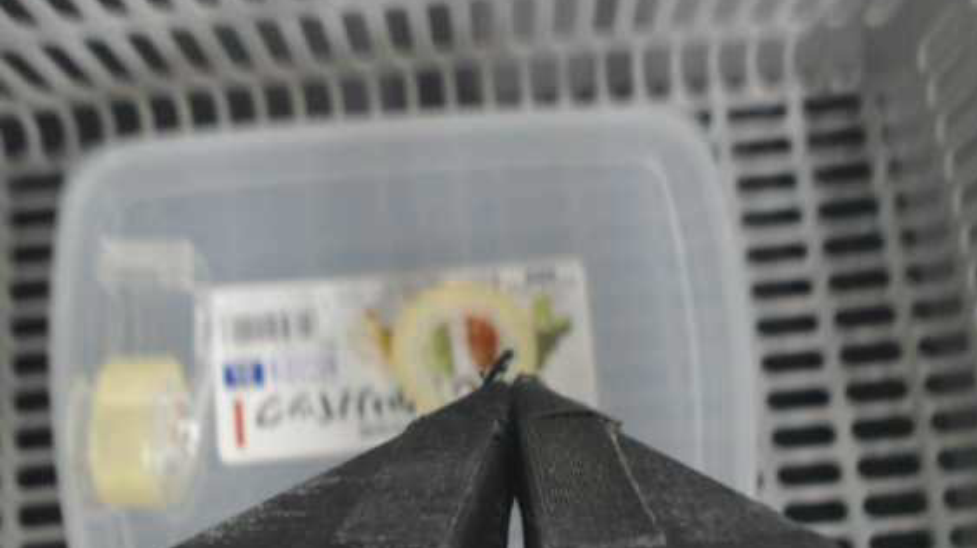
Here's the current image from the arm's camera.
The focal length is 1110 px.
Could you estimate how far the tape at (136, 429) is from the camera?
The depth is 29.6 cm.
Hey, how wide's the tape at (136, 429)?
Maybe 3.1 cm.
